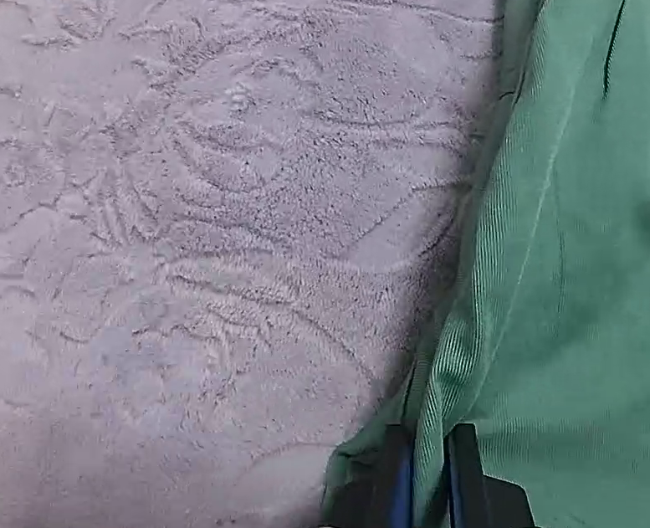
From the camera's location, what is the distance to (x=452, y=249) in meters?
0.137

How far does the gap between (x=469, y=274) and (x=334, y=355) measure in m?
0.039

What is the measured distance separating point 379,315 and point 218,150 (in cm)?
6.1

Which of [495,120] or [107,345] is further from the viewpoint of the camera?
[495,120]

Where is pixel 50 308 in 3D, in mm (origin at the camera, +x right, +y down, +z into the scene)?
(-70, 10, 118)

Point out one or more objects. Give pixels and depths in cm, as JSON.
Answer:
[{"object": "lilac plush blanket", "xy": [89, 154], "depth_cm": 12.8}]

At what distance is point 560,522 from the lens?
0.111 m

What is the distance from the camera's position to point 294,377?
4.85 inches

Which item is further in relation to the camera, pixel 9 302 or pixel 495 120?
pixel 495 120

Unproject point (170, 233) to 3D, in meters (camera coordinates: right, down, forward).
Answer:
(-0.039, -0.008, 0.126)

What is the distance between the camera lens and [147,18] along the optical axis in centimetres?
14.0

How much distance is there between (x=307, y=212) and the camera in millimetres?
132

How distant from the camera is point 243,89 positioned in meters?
0.138

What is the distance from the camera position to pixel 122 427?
11.4 centimetres

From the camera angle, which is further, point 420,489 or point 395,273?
point 395,273

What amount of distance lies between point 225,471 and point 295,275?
0.051 meters

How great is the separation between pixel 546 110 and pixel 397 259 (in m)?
0.056

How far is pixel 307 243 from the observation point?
130 mm
